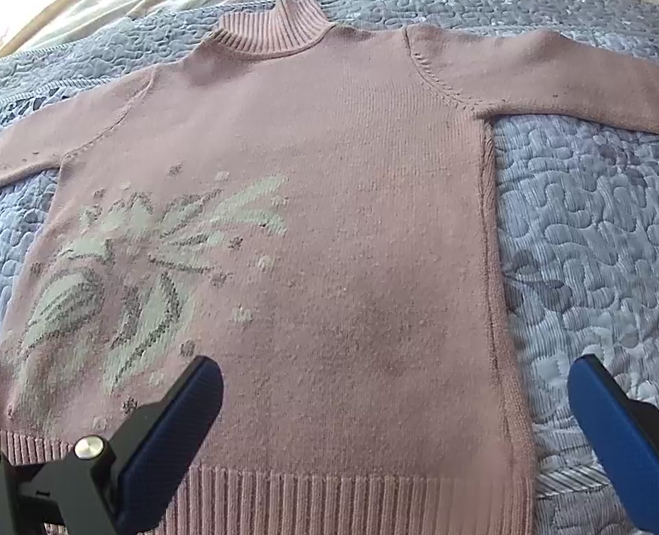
What's the z-distance of the pink knit sweater located at (325, 152) from the camera? Reply in plain English. 368 millimeters, roughly.
What's the z-distance of the point at (651, 363) from the camera? Reply in plain English. 222 millimeters, roughly.
What's the z-distance of the point at (187, 269) from the camera? Reply in plain English. 321 millimeters, roughly.
What's the z-distance of the point at (289, 431) from the camera? Reply in plain English. 250 millimeters, roughly.
What's the z-distance of the point at (94, 142) from the camera? Reply in plain English. 430 millimeters, roughly.
What's the z-distance of the point at (624, 142) from the camera? Reply in plain English. 313 millimeters, roughly.
Let me check the distance from the point at (289, 431) to the point at (624, 142). Reply in plain English. Looks like 379 millimeters.
Need depth of the point at (334, 459) from the camera. Reply in plain English. About 239 millimeters from the camera.
